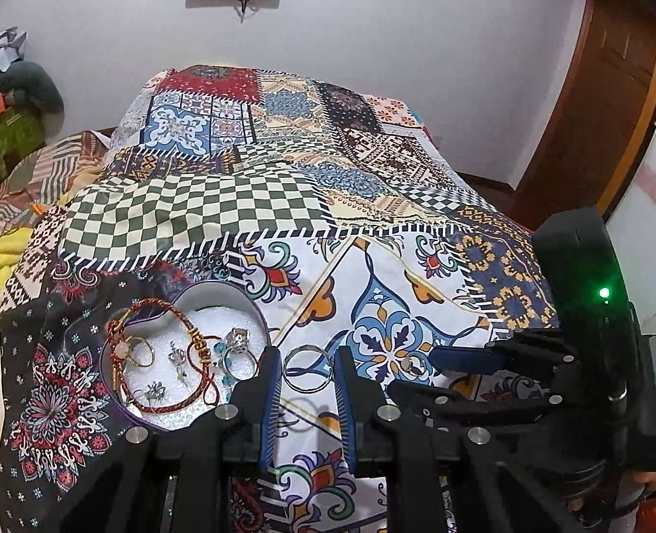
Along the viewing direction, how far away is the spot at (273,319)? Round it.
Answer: About 20 centimeters.
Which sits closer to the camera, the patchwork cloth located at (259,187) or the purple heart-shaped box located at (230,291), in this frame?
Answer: The purple heart-shaped box.
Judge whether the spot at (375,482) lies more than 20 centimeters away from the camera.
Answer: No.
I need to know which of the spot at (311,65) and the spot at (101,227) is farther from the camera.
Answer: The spot at (311,65).
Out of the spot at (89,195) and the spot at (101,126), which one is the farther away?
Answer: The spot at (101,126).
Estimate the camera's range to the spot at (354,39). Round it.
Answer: About 113 centimeters.
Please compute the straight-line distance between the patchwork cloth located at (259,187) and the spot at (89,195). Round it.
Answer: About 18 centimeters.
